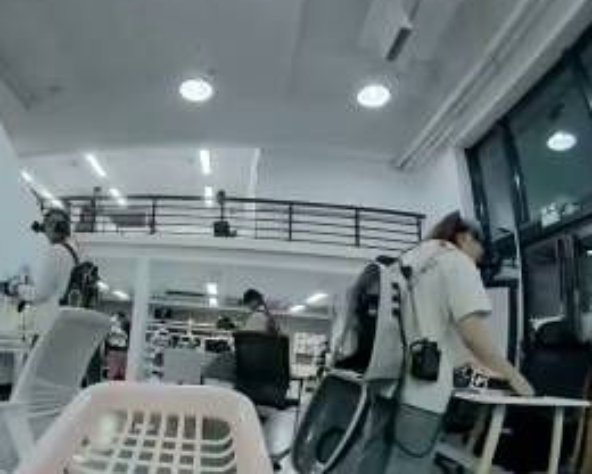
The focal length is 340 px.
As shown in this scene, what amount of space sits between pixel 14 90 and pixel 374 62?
6.134m

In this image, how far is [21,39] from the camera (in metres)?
4.116

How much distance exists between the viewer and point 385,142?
7.188 m

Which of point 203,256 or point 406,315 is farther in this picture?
point 203,256

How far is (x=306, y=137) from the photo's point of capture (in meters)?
6.852

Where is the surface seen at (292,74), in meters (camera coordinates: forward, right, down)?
(5.912, 0.081, -2.654)

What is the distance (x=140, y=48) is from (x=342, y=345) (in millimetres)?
5516

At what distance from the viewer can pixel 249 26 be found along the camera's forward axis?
5.025m

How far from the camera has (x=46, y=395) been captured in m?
0.764

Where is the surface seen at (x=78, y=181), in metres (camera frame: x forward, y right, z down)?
(7.136, -4.913, -1.578)

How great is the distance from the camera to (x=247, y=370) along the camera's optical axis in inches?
103.28

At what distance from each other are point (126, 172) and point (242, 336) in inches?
237.83

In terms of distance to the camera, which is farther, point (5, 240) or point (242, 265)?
point (242, 265)

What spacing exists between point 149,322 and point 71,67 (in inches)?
185.80

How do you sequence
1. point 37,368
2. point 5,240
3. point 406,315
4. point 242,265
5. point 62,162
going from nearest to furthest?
1. point 37,368
2. point 406,315
3. point 5,240
4. point 242,265
5. point 62,162

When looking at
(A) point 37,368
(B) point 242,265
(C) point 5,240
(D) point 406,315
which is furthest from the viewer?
(B) point 242,265

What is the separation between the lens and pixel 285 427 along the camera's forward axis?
337.9 cm

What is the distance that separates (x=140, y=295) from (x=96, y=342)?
462.6cm

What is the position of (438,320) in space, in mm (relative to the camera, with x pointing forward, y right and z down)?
(1285, 513, 268)

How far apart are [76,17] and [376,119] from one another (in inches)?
206.85

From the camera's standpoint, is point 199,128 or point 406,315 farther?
point 199,128

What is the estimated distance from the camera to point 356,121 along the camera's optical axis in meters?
6.877

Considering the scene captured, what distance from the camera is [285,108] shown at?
21.426 feet
